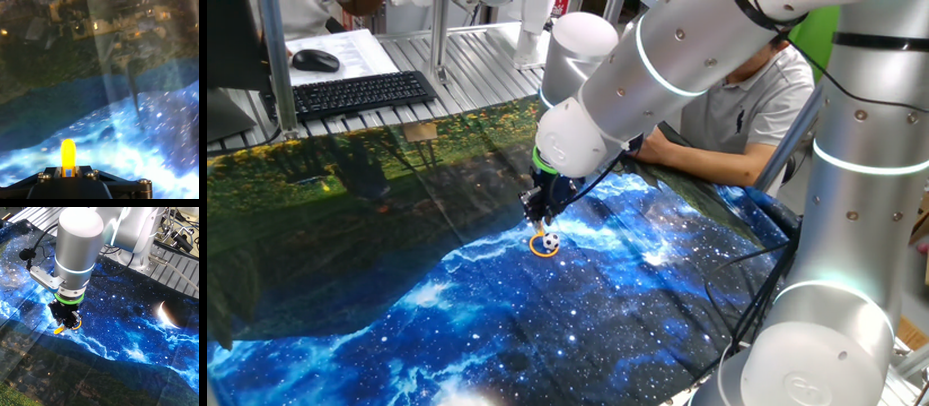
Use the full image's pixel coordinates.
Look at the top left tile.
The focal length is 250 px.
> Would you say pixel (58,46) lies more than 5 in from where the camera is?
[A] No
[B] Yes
[B]
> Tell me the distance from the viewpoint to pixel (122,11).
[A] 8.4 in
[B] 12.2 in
[B]
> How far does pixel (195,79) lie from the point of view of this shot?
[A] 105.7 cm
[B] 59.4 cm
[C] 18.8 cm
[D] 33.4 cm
[D]
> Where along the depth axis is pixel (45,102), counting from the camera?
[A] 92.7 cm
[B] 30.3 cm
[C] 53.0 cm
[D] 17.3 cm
[B]
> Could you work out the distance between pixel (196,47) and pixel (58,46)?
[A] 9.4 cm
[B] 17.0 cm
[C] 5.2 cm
[B]
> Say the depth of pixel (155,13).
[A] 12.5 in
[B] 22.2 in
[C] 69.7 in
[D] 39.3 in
[A]
